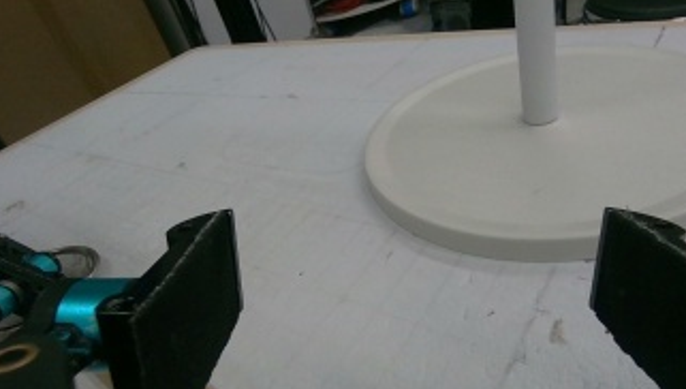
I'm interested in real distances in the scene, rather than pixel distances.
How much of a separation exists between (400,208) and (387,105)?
15.0cm

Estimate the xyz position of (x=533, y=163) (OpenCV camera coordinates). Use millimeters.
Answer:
(96, -16, 230)

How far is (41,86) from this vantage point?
1.73m

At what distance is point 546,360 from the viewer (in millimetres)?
155

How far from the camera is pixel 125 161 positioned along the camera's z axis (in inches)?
16.66

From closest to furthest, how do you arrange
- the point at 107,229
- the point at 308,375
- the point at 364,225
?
the point at 308,375
the point at 364,225
the point at 107,229

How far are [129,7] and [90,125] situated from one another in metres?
1.62

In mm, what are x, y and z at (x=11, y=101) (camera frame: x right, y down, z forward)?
(-1143, -320, 1677)

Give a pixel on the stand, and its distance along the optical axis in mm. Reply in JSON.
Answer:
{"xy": [565, 154], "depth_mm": 227}

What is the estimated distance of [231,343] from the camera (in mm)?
206

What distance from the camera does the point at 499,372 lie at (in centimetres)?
15.6

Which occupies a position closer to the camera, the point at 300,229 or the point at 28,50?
the point at 300,229

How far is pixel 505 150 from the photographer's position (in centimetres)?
24.5

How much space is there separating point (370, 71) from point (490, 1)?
1.32m

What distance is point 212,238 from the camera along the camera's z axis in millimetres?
90

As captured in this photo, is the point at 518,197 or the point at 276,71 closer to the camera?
the point at 518,197

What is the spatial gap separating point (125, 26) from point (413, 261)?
80.27 inches

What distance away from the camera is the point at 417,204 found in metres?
0.23
